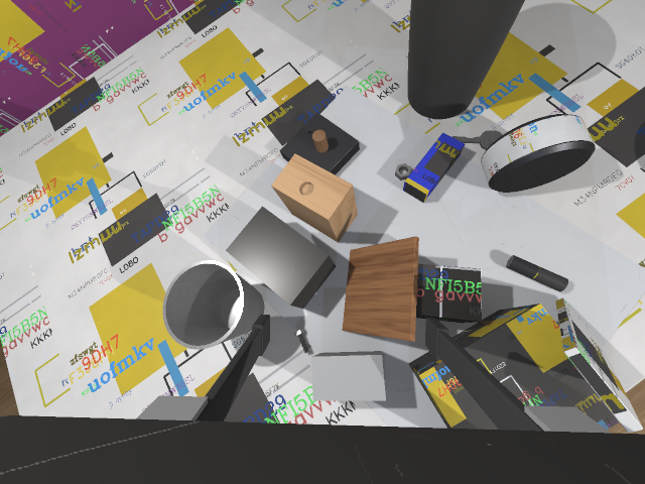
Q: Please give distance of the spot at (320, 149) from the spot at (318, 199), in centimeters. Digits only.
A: 10.2
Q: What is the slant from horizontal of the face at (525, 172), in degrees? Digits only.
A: 90
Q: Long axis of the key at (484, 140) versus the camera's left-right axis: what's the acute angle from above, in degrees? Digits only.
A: 9
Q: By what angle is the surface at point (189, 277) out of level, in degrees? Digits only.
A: 81
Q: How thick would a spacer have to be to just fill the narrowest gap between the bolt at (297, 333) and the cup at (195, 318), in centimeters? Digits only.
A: 4.1
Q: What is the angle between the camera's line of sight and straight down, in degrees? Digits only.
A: 19
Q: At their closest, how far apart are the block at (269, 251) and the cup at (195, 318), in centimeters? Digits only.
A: 0.9
